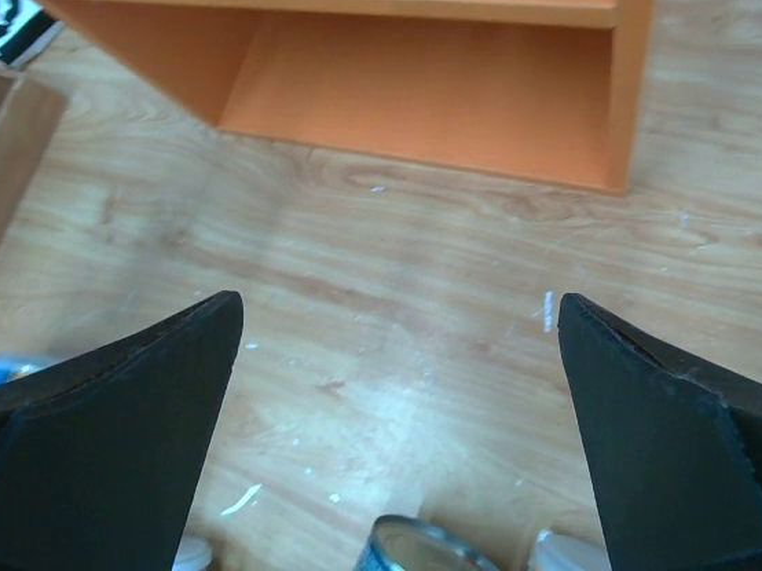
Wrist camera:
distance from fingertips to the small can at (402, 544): 195mm
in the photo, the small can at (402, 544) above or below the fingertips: below
